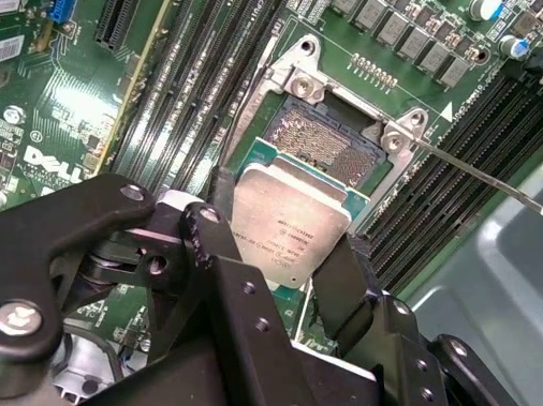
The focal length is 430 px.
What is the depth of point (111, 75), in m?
0.17
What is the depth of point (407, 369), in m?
0.09
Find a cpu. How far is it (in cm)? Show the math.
Pixel: (292, 220)
Endpoints: (234, 192), (333, 247)
Span in pixels = sqrt((333 - 234)^2 + (247 - 192)^2) = 113 px
Real span ≈ 4.1 cm
Depth = focal length * real span / span in pixels = 430 * 4.1 / 113 = 15.6 cm
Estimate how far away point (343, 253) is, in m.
0.15
